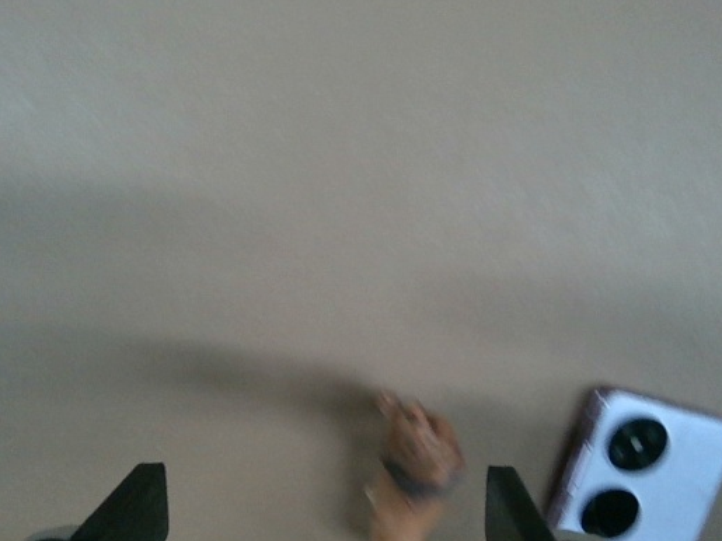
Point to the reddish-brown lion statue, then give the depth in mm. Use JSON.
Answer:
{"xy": [411, 494], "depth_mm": 230}

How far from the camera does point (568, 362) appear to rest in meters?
0.276

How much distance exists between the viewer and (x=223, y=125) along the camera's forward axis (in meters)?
0.258

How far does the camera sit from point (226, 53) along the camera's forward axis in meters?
0.255

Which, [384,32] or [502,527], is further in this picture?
[384,32]

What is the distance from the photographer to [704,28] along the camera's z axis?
258 millimetres

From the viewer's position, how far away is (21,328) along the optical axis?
26.6 cm

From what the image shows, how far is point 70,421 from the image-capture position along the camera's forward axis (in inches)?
10.71

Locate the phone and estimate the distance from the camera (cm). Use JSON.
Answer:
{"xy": [645, 478], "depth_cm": 27.0}

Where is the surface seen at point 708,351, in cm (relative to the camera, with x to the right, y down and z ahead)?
(18.0, 4.2, 27.7)

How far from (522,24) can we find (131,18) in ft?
0.591

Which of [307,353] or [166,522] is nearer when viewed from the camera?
[166,522]

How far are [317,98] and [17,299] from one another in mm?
176

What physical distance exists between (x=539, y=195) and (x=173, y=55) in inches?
7.27

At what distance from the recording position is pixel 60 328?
26.7cm

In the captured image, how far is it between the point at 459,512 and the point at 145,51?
0.910 ft

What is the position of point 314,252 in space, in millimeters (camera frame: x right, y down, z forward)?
(-22, -8, 266)

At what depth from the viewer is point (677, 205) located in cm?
26.7

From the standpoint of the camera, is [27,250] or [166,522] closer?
[166,522]
